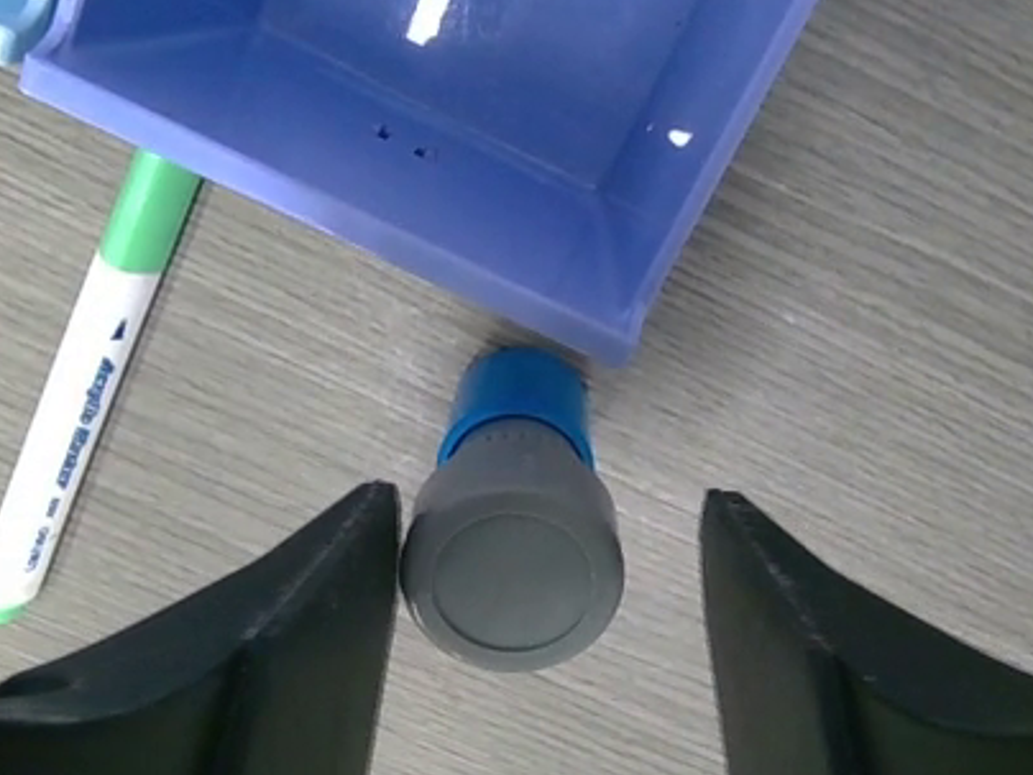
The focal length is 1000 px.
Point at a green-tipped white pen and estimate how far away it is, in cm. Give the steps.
Location: (159, 190)
Opposite edges: (47, 381), (108, 405)
Size in pixels = √((108 − 47)² + (405 − 381)²) = 66 px
True size ≈ 1.2 cm
Distance = focal length × true size ÷ size in pixels = 1000 × 1.2 ÷ 66 = 18.2 cm
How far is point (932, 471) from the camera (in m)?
0.20
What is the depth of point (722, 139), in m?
0.11
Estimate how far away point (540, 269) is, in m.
0.13
